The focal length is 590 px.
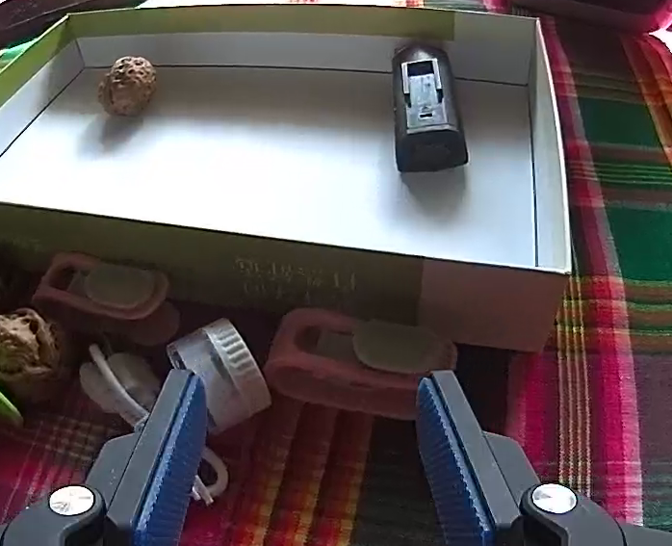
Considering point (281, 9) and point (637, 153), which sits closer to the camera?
point (637, 153)

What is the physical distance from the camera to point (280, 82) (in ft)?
0.87

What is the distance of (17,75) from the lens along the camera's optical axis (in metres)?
0.25

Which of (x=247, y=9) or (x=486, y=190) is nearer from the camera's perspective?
(x=486, y=190)

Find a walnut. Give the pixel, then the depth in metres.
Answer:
[125, 85], 0.242 metres

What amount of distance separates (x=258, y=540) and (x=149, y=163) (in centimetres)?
15.9

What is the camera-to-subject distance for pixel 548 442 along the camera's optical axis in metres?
0.15

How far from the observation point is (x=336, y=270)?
153 millimetres

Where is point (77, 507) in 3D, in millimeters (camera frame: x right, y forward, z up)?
(-36, 75, -34)

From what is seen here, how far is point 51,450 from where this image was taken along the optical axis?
15.5cm

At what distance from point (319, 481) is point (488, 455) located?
0.223ft

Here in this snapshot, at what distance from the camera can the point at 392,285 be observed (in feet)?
0.50

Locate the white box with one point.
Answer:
(552,189)

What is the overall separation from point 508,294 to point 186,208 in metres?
0.12

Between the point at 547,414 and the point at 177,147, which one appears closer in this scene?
the point at 547,414

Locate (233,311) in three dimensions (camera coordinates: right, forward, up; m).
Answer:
(-0.032, 0.184, -0.012)

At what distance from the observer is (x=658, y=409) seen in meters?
0.15

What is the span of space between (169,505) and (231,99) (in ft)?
0.69

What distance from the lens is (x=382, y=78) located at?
0.860 feet
